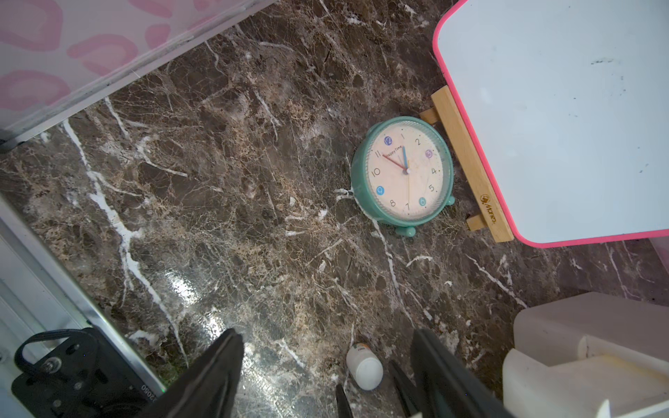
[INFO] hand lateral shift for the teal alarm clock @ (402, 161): Right: 9.2 cm
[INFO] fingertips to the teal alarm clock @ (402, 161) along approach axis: 21.5 cm
